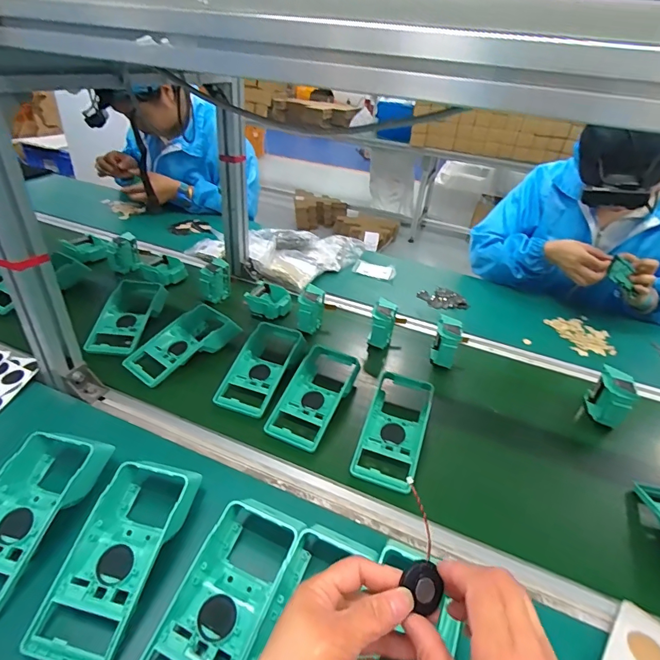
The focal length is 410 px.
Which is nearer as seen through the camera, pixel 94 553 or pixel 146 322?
pixel 94 553

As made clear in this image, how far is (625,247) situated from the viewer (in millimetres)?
928

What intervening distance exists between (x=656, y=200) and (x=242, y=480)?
994 mm

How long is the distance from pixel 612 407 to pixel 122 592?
2.242 ft

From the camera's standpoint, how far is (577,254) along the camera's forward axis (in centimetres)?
89.2

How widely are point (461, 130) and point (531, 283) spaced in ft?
6.021

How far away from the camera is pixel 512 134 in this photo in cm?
244.2

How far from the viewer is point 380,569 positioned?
0.948 ft

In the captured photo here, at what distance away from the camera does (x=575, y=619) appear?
409mm

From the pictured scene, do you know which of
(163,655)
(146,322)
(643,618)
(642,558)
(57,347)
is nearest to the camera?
(163,655)

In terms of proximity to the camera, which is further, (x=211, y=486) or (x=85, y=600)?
(x=211, y=486)

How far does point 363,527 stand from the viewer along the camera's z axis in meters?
0.471

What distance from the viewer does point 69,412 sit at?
1.907 feet

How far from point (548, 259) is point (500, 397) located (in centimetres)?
37.1

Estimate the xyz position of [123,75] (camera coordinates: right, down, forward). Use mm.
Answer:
(-264, -326, 524)

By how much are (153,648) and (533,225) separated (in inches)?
42.07

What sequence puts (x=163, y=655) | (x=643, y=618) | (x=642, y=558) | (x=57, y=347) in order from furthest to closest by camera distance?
(x=57, y=347) > (x=642, y=558) > (x=643, y=618) > (x=163, y=655)

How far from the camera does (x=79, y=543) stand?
40.1 cm

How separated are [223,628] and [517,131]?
278.9cm

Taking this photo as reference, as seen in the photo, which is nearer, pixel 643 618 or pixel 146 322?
pixel 643 618

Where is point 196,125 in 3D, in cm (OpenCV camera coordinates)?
(-37.6, -57.6, 115.7)

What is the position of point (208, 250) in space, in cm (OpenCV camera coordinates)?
(-30.7, -20.0, 103.3)

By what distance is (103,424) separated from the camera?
22.55 inches
